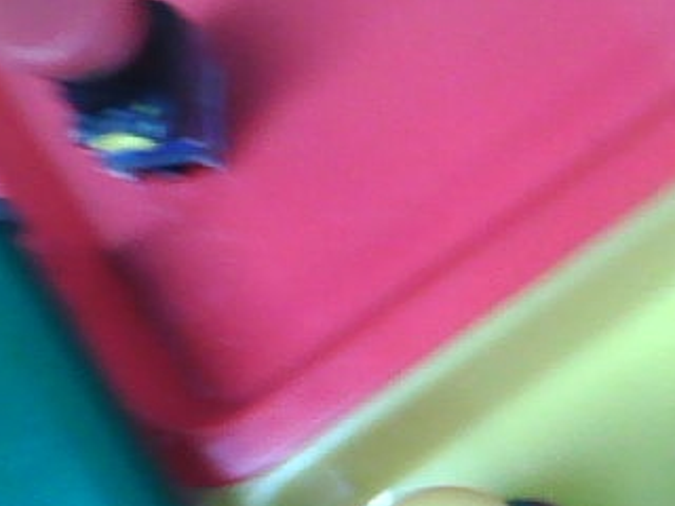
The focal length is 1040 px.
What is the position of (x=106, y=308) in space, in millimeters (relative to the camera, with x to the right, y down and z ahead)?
(-59, 14, 262)

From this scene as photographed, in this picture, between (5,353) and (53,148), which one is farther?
(53,148)

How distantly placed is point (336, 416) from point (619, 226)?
0.075m

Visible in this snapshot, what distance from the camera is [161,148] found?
10.10 inches

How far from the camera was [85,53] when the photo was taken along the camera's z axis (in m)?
0.217

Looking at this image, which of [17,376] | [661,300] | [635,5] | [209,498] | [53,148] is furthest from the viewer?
[53,148]

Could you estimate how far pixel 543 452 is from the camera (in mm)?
253

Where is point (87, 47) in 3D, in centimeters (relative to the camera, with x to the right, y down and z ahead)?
(-5.2, -4.3, 21.6)

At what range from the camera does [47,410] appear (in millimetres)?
206

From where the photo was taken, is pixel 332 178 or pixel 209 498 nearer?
pixel 209 498

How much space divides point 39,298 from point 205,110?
0.076 m

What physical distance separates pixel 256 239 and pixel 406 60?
6.3cm

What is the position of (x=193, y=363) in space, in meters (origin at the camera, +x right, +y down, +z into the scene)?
(-0.038, 0.029, 0.273)

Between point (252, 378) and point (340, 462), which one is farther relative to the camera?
point (252, 378)

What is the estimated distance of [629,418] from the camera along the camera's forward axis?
0.251m

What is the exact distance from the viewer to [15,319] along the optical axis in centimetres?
21.3

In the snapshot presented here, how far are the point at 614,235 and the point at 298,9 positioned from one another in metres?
0.115

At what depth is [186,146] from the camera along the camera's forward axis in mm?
260

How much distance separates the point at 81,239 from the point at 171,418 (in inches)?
2.52

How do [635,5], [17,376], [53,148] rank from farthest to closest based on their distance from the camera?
[53,148] → [635,5] → [17,376]

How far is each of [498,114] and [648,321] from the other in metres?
0.065

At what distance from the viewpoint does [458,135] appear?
0.910 feet

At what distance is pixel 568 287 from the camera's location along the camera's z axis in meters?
0.237
